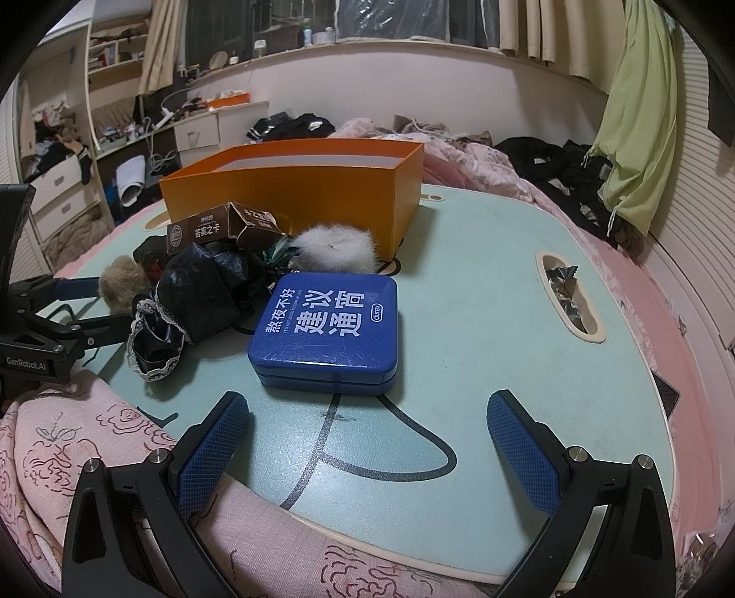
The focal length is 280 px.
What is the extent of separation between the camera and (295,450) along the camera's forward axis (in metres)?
0.100

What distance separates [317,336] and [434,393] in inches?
2.27

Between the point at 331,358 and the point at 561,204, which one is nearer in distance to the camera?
the point at 331,358

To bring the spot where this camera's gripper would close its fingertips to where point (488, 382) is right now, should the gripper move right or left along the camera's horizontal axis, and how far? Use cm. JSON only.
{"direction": "right", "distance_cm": 5.6}

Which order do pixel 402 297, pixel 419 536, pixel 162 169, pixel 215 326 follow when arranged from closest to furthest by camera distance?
pixel 419 536
pixel 215 326
pixel 402 297
pixel 162 169

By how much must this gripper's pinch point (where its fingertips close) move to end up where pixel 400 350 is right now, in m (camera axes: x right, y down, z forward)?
(0.015, -0.018, 0.010)

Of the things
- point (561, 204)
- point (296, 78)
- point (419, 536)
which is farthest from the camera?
point (296, 78)

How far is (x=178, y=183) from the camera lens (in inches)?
7.62

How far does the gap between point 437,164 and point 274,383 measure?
0.419 meters

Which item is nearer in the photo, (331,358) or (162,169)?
(331,358)

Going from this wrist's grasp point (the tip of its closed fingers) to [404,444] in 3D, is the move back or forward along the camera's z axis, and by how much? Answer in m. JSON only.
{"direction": "back", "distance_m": 0.027}

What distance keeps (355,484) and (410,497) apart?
0.069 feet

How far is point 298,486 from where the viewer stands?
8.9cm

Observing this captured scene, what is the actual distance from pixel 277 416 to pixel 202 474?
4.8 cm

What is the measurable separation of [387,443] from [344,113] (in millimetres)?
1499

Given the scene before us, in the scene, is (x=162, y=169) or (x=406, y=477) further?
(x=162, y=169)

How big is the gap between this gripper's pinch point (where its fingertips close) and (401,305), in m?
0.057

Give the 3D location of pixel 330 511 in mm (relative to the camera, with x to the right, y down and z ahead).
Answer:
(-13, 70, 82)

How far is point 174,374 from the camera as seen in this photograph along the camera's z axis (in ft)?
0.407

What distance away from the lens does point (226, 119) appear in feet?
3.386

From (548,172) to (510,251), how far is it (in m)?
1.052

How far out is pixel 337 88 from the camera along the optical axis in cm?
108.7

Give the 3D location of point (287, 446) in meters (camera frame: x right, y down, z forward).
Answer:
(-0.032, 0.053, 0.101)

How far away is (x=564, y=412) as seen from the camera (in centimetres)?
10.6

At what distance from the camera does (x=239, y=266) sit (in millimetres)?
130

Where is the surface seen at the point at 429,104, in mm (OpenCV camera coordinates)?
(286, -958, 1024)

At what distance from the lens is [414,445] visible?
0.335 ft
